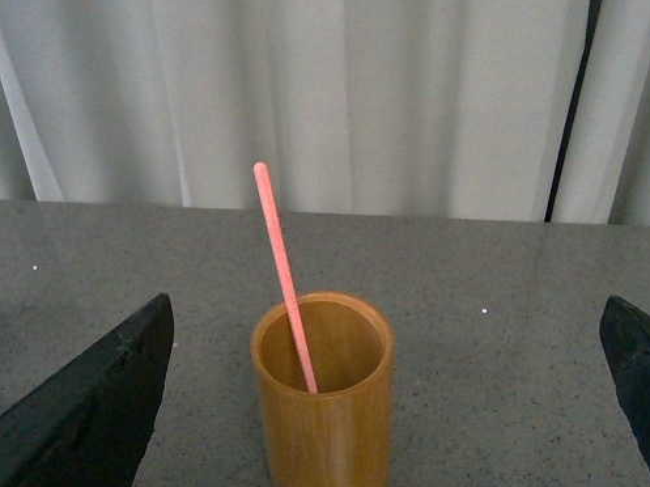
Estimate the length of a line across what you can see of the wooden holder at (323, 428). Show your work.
Real size ≈ 7.1 cm
Edge pixels: (259, 396), (391, 396)
Apparent size = 391 - 259 = 132 px
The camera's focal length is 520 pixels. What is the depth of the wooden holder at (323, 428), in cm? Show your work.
Depth = focal length * real size / apparent size = 520 * 7.1 / 132 = 28.0 cm
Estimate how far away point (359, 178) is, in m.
0.61
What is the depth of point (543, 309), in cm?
49.2
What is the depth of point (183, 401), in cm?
40.7
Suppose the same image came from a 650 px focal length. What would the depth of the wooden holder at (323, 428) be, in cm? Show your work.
Depth = focal length * real size / apparent size = 650 * 7.1 / 132 = 35.0 cm
